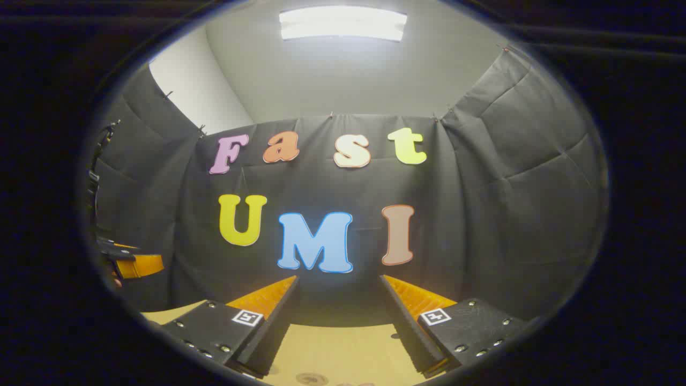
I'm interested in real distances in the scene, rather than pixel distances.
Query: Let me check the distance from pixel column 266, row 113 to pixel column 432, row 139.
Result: 2934 mm.
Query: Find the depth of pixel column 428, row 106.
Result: 2324 mm.
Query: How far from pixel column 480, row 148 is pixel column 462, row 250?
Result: 591 mm.
